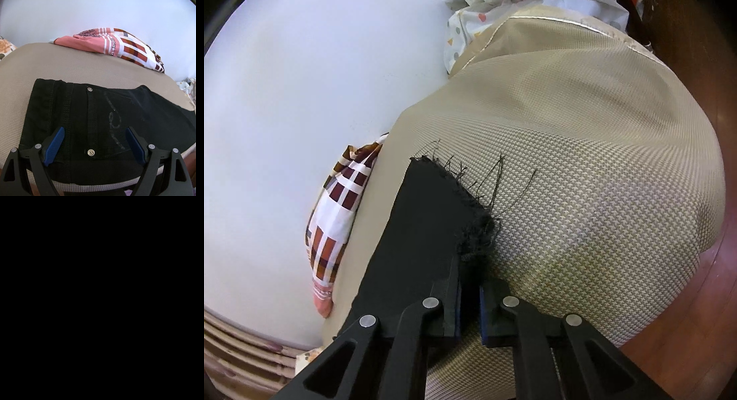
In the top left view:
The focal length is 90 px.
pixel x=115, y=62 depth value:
15.6 inches
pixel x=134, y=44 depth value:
16.6 inches
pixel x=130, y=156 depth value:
4.7 inches
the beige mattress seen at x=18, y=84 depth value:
6.9 inches
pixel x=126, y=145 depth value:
5.3 inches
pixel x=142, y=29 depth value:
18.5 inches
